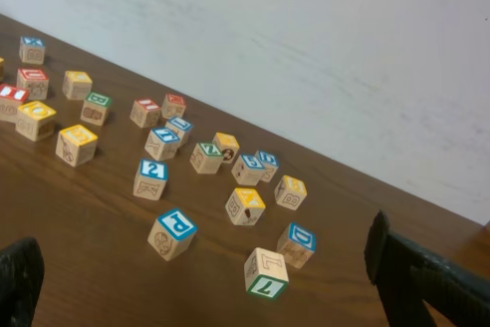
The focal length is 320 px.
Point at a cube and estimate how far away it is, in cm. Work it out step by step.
Pixel: (174, 228)
Opposite edges: (156, 249), (188, 218)
Apparent size = sqrt((188 - 156)^2 + (249 - 218)^2) = 45 px
True size ≈ 4.1 cm
Distance = focal length * true size / apparent size = 320 * 4.1 / 45 = 29.2 cm
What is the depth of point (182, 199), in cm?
37.4
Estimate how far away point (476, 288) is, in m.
0.06
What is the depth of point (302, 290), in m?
0.33
